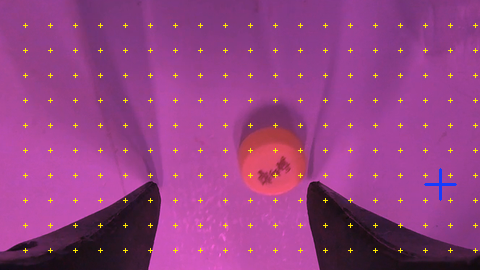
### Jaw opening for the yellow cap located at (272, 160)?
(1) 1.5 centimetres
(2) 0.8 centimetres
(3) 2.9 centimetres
(3)

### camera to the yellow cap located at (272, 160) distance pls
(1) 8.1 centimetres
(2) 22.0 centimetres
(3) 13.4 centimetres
(3)

